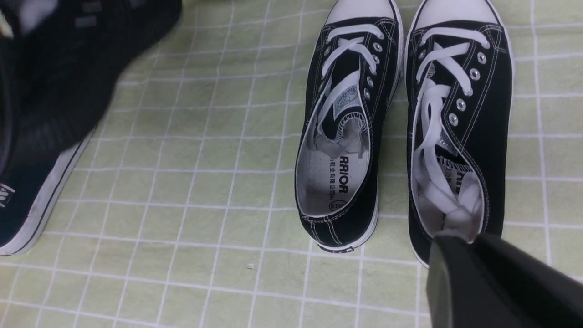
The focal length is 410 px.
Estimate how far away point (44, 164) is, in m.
0.47
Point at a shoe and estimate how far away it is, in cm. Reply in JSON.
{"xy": [357, 58], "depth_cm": 35.3}
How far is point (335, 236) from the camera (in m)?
0.32
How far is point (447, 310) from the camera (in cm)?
8.0
